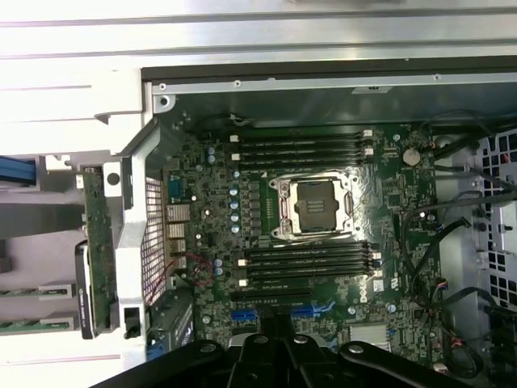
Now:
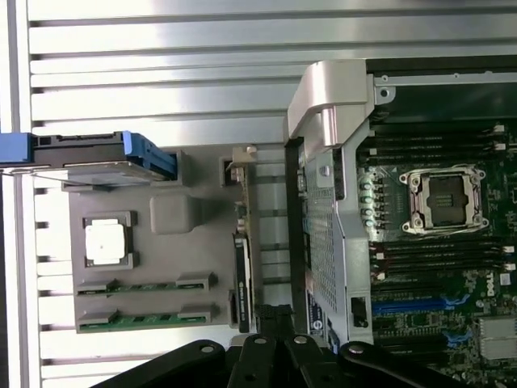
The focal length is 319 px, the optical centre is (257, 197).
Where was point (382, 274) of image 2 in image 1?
[243, 280]
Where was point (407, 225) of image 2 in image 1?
[277, 231]
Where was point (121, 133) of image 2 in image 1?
out of view
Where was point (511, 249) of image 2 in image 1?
[378, 255]
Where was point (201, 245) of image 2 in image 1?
[73, 250]
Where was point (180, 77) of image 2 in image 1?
[56, 82]
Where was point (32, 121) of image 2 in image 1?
out of view
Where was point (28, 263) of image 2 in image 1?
out of view
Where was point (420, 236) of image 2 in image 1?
[289, 242]
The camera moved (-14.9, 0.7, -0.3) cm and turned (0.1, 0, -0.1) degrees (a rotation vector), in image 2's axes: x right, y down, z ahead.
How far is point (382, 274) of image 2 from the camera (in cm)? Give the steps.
Match in image 1: (243, 280)
Lens distortion: small
Without the rotation = (243, 280) rotated by (-0.1, 0, 0.1) degrees = (243, 281)
Shift in x = 243 - 382 = -139 px
Pixels from centre = 243 - 257 = -14 px
Depth = (focal length * move right - pixels from centre * move ahead) / shift = (319 * (-14.9) - (-14) * (-0.3)) / (-139) = (-4753.1 - 4.2) / (-139) = -4757.3 / (-139) = 34.2 cm
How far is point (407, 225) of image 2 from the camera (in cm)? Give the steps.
Match in image 1: (277, 231)
Lens distortion: small
Without the rotation = (277, 231) rotated by (-0.1, 0, 0.1) degrees = (277, 232)
Shift in x = 277 - 407 = -130 px
Pixels from centre = 277 - 257 = 20 px
Depth = (focal length * move right - pixels from centre * move ahead) / shift = (319 * (-14.9) - 20 * (-0.3)) / (-130) = (-4753.1 - (-6)) / (-130) = -4747.1 / (-130) = 36.5 cm
